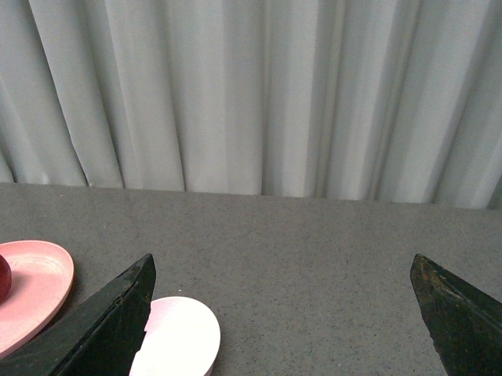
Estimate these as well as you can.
For the fingers to line up with the bowl near (182, 341), the hand should shift nine centimetres left.
Projected onto the approach axis, the distance from the fingertips to the bowl near (182, 341) comes to sixteen centimetres.
